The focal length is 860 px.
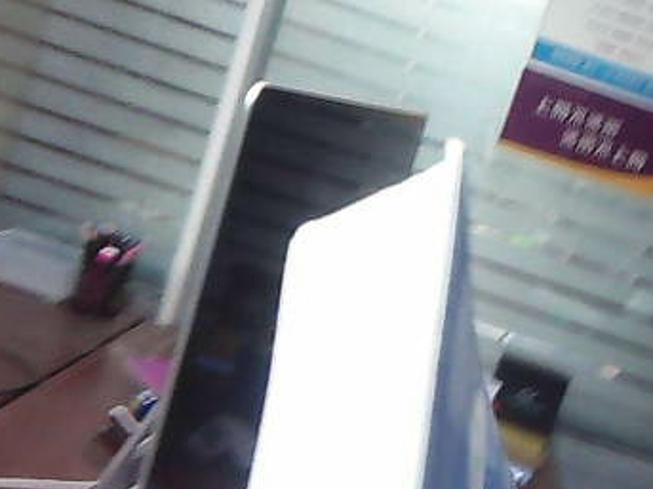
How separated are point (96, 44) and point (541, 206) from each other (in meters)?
0.871

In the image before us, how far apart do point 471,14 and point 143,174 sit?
67.5 centimetres

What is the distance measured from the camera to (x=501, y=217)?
156.9 cm

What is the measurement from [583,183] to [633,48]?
0.255m

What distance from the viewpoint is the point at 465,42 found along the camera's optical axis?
5.073 feet

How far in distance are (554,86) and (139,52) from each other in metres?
0.763

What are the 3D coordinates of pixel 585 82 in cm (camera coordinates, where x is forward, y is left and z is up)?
(150.6, -46.2, 29.2)

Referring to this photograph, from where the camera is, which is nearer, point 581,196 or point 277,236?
point 277,236

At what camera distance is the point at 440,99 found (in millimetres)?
1566

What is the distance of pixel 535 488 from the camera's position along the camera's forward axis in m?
1.399

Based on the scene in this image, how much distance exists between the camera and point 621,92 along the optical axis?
149.6 cm

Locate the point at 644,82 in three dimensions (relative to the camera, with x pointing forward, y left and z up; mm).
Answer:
(1485, -565, 290)

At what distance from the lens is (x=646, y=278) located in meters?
1.530

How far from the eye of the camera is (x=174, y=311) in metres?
1.662

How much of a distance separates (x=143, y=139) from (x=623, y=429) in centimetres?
105.2

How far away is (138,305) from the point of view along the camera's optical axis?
1.698m

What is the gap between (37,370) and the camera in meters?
1.275

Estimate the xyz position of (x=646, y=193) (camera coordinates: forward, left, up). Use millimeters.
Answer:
(1510, -578, 94)

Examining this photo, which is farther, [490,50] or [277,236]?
[490,50]

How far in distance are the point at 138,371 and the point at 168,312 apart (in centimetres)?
30.6

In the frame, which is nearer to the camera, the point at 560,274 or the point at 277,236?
the point at 277,236
